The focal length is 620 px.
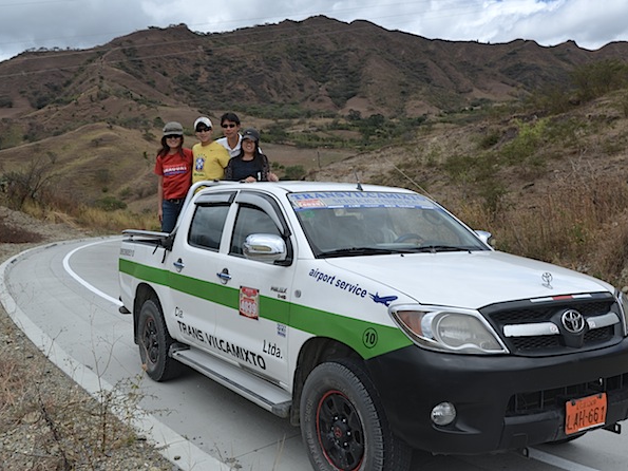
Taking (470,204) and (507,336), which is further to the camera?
(470,204)

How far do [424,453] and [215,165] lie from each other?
4524 millimetres

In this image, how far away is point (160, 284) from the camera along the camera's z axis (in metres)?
5.86

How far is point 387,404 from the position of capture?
10.6 ft

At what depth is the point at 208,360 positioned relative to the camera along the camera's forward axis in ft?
17.0

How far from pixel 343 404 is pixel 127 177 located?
6551cm

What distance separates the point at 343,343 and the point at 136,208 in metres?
52.9

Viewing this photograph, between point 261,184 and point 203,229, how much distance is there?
76 centimetres

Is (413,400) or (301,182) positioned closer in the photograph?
(413,400)

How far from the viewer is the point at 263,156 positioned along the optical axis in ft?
24.6

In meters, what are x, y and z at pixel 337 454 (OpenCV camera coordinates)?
(0.14, 1.29, 3.67)

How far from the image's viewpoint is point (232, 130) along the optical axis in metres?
7.76

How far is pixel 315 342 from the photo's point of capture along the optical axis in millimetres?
3863

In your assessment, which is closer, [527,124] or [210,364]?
[210,364]

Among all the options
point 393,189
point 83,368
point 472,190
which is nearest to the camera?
point 393,189

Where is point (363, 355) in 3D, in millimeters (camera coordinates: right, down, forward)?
(270, 652, 3390)

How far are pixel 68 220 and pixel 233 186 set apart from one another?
2595cm

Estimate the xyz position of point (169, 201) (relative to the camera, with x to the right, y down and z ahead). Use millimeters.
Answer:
(-1830, -434, 7888)

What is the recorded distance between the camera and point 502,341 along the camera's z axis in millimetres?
3161

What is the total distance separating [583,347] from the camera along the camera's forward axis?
336cm

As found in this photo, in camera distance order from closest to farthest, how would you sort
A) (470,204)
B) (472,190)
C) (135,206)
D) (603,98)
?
(470,204), (472,190), (603,98), (135,206)

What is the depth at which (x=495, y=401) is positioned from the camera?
122 inches

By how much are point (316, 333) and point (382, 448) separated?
0.78m
